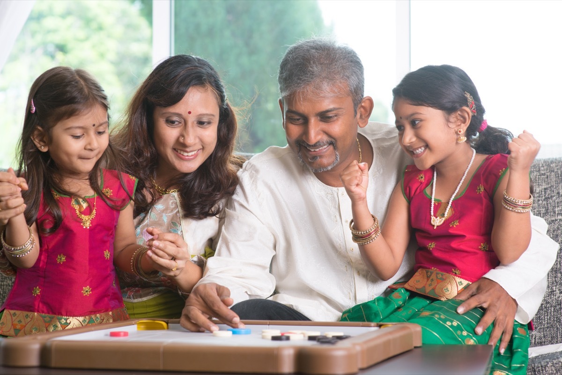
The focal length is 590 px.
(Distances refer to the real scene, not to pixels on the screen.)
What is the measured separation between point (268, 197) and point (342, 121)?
0.39m

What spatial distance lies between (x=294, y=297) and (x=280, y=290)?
78mm

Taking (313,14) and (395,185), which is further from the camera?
(313,14)

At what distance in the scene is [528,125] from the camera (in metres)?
3.91

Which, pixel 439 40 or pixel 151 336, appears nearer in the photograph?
pixel 151 336

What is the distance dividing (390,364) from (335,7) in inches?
159

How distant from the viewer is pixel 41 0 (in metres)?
5.54

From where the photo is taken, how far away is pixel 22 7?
11.1 feet

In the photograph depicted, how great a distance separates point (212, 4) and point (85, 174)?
3.61 m

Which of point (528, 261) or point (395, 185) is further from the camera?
point (395, 185)

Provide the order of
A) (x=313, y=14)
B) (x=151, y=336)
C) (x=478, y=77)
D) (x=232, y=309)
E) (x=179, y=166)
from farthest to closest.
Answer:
(x=313, y=14) > (x=478, y=77) > (x=179, y=166) > (x=232, y=309) > (x=151, y=336)

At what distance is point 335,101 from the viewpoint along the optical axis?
1.92 metres

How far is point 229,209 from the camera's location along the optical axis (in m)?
2.11

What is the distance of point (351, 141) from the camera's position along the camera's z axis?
201cm

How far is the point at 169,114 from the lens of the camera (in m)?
1.99

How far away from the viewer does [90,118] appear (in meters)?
1.68

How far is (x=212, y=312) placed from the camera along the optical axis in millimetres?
1356

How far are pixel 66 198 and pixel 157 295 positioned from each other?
0.48 meters

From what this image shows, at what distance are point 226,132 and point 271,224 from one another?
39 cm

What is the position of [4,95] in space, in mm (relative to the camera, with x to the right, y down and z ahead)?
(-2533, -841, 5391)

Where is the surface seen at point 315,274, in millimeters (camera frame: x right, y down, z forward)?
(118, 296, 2010)

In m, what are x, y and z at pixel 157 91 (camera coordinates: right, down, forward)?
(-0.42, -0.33, 2.01)

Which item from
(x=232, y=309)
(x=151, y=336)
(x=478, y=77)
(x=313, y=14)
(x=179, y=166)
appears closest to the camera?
(x=151, y=336)
